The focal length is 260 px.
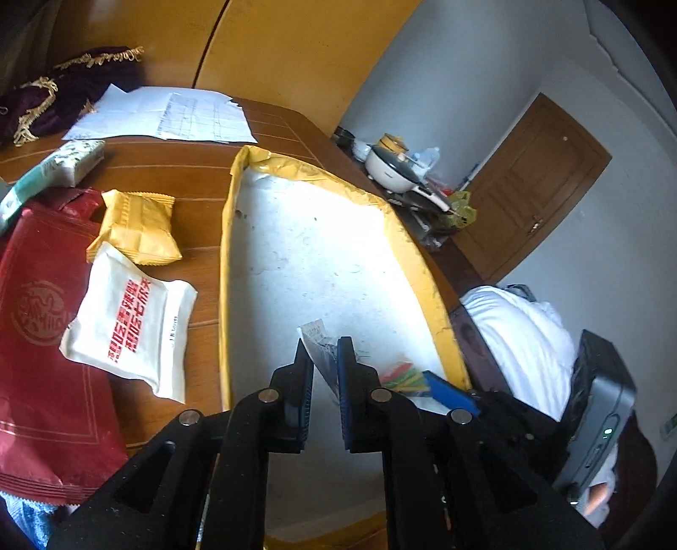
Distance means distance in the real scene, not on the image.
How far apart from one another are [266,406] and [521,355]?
100.1 cm

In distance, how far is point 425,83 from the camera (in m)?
1.18

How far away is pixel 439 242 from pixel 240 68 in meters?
1.89

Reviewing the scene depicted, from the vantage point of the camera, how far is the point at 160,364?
11.2 centimetres

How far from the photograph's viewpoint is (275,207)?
0.815 ft

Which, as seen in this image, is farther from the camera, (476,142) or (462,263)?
(462,263)

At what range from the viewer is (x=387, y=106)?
125.8 cm

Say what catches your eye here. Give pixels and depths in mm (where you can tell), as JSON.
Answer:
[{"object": "yellow packet", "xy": [138, 229], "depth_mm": 133}, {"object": "large red pouch", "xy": [38, 339]}, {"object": "wooden table", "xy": [203, 169], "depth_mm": 248}, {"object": "tissue pack", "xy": [64, 163]}]

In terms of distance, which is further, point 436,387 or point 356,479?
point 436,387

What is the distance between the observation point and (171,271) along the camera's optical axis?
0.16m

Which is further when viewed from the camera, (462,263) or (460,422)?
(462,263)

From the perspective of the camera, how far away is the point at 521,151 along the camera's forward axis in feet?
5.95

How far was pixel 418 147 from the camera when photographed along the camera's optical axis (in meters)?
1.62

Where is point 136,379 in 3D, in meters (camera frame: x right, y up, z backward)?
(-0.104, -0.056, -0.108)

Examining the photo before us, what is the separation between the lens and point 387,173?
103.9cm

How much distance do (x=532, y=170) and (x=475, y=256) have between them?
1125mm

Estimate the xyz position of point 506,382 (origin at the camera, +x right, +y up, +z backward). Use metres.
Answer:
(0.238, -0.138, -0.264)

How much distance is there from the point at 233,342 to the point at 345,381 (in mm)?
86
